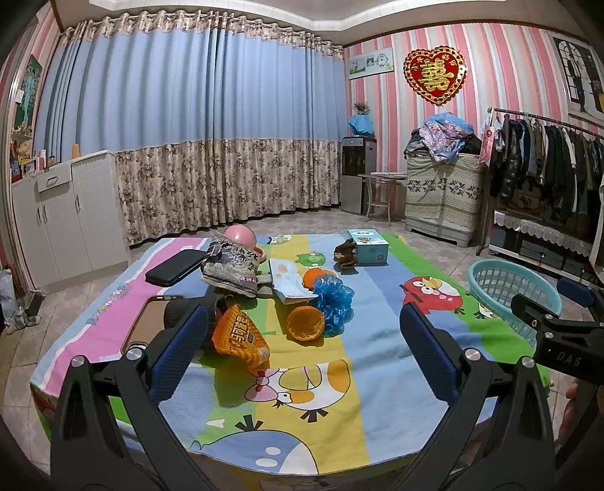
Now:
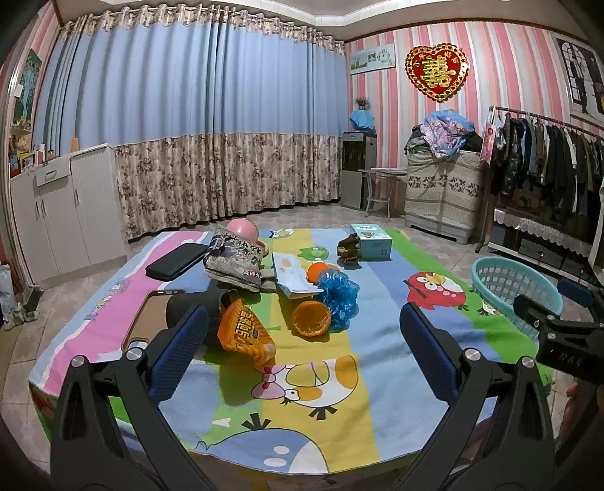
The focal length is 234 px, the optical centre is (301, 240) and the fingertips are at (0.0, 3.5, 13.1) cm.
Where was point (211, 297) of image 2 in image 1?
[209, 302]
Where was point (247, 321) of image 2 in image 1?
[242, 326]
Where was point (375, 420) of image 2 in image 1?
[366, 423]
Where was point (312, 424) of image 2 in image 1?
[303, 426]
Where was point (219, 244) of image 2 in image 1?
[216, 251]
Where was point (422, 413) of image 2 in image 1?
[415, 415]
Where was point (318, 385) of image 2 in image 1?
[310, 389]
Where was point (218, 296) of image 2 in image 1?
[214, 301]
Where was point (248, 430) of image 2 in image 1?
[241, 431]
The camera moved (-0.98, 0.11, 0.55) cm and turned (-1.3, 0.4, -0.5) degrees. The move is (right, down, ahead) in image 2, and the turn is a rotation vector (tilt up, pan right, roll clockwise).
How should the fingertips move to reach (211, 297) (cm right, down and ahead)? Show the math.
In image 1: (209, 302)
Lens distortion: small
Corrected for the turn = (209, 302) rotated by (1.3, -0.4, 0.5) degrees = (207, 296)
Shift in x = 207 - 211 = -4 px, too small to triangulate
Depth ~ 24.4 cm
Right of the camera ~ -10.1 cm
Down from the camera ~ 6.4 cm
From the fingertips = (right, down, depth) - fingertips = (-10.1, 6.4, 24.4) - (0.0, 3.5, 13.1) = (-10.1, 2.9, 11.3) cm
Between the fingers? no
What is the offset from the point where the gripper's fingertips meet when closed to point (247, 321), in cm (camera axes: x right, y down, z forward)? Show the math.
In image 1: (242, 326)
Lens distortion: small
Corrected for the turn = (242, 326) rotated by (1.3, -0.4, 0.5) degrees = (240, 320)
Shift in x = 240 - 247 = -7 px, too small to triangulate
Depth ~ 26.5 cm
Right of the camera ~ -6.6 cm
Down from the camera ~ 9.8 cm
From the fingertips = (right, down, depth) - fingertips = (-6.6, 9.8, 26.5) - (0.0, 3.5, 13.1) = (-6.6, 6.3, 13.4) cm
Between the fingers? no
